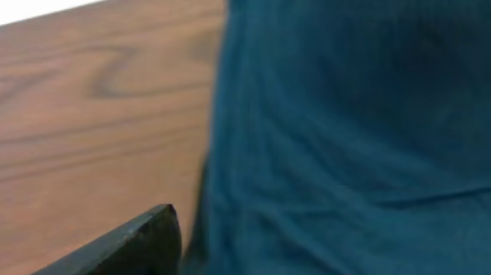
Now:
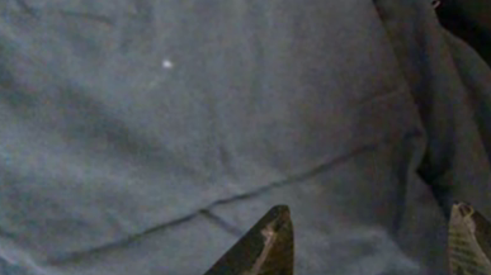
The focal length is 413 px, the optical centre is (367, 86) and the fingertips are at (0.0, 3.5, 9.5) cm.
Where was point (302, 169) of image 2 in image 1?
out of view
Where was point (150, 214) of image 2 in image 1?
[435, 189]
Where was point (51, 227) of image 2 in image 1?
[371, 185]
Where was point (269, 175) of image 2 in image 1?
out of view
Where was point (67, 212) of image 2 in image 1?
[382, 179]
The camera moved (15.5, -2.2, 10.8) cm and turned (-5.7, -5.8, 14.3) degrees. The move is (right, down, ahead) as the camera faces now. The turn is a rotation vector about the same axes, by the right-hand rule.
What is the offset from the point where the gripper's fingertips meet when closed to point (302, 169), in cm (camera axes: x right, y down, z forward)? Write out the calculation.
In image 1: out of view, so can't triangulate
Estimated depth ≈ 14.5 cm
Right of the camera = (x − centre x) × depth / focal length = (302 − 367) × 14.5 / 413 = -2.3 cm
Down from the camera = (y − centre y) × depth / focal length = (169 − 86) × 14.5 / 413 = 2.9 cm
Offset = (right, down, depth) − fingertips = (-2.3, 2.9, 14.5) − (0.0, 3.5, 9.5) = (-2.3, -0.6, 5.0) cm
Would closing now pinch that exact spot? no
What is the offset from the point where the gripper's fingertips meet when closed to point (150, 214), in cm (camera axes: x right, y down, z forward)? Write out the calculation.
In image 1: (435, 189)
Lens distortion: small
Corrected for the turn = (435, 189) rotated by (5.7, 5.8, -14.3) degrees = (495, 123)
Shift in x = 495 − 150 = 345 px
Pixels from centre = 495 − 367 = 128 px
Depth = (focal length × move right − pixels from centre × move ahead) / shift = (413 × 15.5 − 128 × 10.8) / 345 = (6401.5 − 1382.4) / 345 = 5019.1 / 345 = 14.5 cm
Right of the camera = (x − centre x) × depth / focal length = (150 − 367) × 14.5 / 413 = -7.6 cm
Down from the camera = (y − centre y) × depth / focal length = (214 − 86) × 14.5 / 413 = 4.5 cm
Offset = (right, down, depth) − fingertips = (-7.6, 4.5, 14.5) − (0.0, 3.5, 9.5) = (-7.6, 1.0, 5.0) cm
Would closing now pinch that exact spot? no
